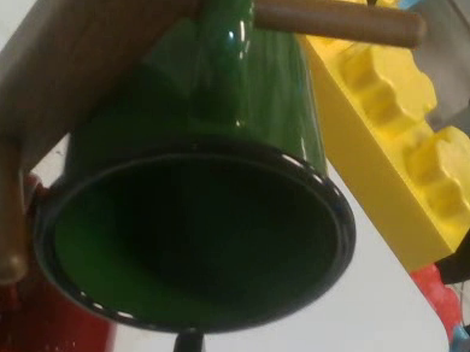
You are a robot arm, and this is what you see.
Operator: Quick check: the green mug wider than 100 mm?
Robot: No
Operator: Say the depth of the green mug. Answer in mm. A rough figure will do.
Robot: It's 243 mm away.
